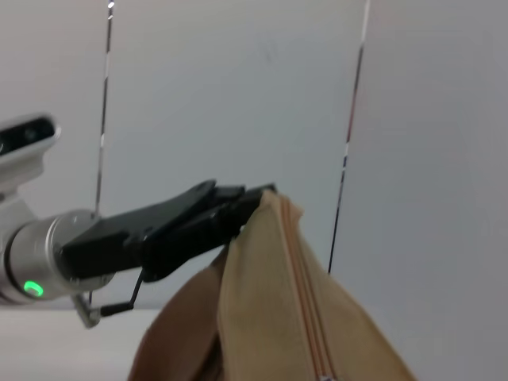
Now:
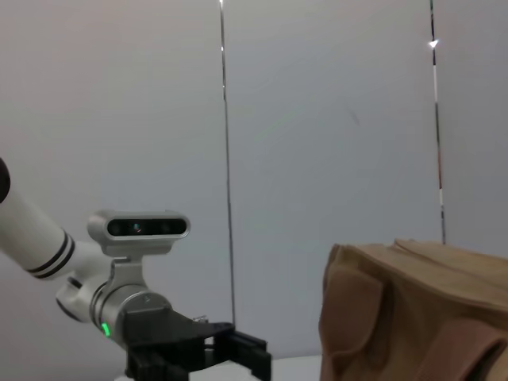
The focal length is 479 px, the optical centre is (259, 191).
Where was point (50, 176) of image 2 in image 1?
out of view
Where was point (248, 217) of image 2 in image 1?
[125, 149]
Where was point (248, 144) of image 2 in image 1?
[136, 62]
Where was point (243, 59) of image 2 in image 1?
out of view
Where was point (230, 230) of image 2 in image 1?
[101, 161]
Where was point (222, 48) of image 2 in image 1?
out of view
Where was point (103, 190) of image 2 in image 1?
out of view
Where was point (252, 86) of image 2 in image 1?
out of view
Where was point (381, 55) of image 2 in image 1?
out of view
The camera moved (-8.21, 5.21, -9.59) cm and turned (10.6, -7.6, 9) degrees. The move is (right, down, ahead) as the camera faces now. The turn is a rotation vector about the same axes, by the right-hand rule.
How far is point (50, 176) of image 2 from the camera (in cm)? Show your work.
Same point in image 1: out of view, so can't triangulate
Depth by eye: about 78.8 cm
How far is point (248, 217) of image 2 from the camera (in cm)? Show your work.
Same point in image 1: (125, 149)
Lens distortion: small
Corrected for the turn = (125, 149) rotated by (-10.6, 7.6, -9) degrees = (193, 254)
Parallax in x = 193 - 248 = -55 px
Pixels from centre = 193 - 259 = -66 px
Depth = (focal length * move right - pixels from centre * move ahead) / parallax = (479 * (-8.21) - (-66) * (-9.59)) / (-55) = (-3932.59 - 632.94) / (-55) = -4565.53 / (-55) = 83.0 cm
